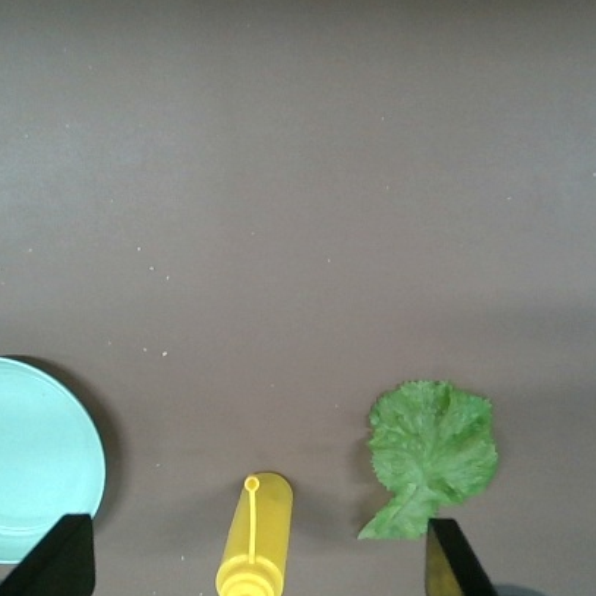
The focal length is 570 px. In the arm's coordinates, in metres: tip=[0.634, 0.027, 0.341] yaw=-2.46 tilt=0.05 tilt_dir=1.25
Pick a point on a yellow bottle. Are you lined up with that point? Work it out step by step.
Yellow bottle: pixel (251, 574)
Going straight down, the gripper lands at: (302, 337)
Gap right in the picture ≈ -0.032 m
Gap up in the picture ≈ -0.139 m
Picture right, in the arm's axes = (cos(yaw), sin(yaw)) = (cos(-2.46), sin(-2.46)) = (-0.777, -0.630)
Picture up, in the arm's axes = (-sin(yaw), cos(yaw)) = (0.630, -0.777)
Move = gap right · picture right + gap up · picture up = -0.032 · (-0.777, -0.630) + (-0.139) · (0.630, -0.777) = (-0.063, 0.128) m
Target = tip + move = (0.634, 0.027) + (-0.063, 0.128) = (0.571, 0.155) m
Length of the move = √((-0.063)² + 0.128²) = 0.143 m
Lined up (within 0.02 m)? 0.143 ≥ 0.02, so no
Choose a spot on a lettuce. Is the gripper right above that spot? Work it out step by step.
Lettuce: pixel (434, 450)
Going straight down, the gripper lands at: (302, 337)
Gap right in the picture ≈ 0.116 m
Gap up in the picture ≈ -0.102 m
Picture right, in the arm's axes = (cos(yaw), sin(yaw)) = (cos(-2.46), sin(-2.46)) = (-0.777, -0.630)
Picture up, in the arm's axes = (-sin(yaw), cos(yaw)) = (0.630, -0.777)
Move = gap right · picture right + gap up · picture up = 0.116 · (-0.777, -0.630) + (-0.102) · (0.630, -0.777) = (-0.154, 0.006) m
Target = tip + move = (0.634, 0.027) + (-0.154, 0.006) = (0.480, 0.033) m
Length of the move = √((-0.154)² + 0.006²) = 0.154 m
Lined up (within 0.02 m)? 0.154 ≥ 0.02, so no
